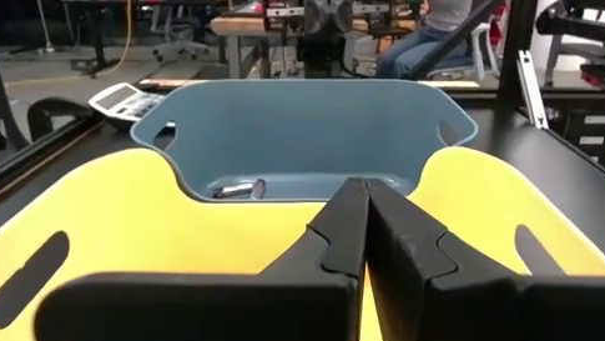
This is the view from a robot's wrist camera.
the blue bin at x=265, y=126 distance (gripper tips): 0.377 metres.
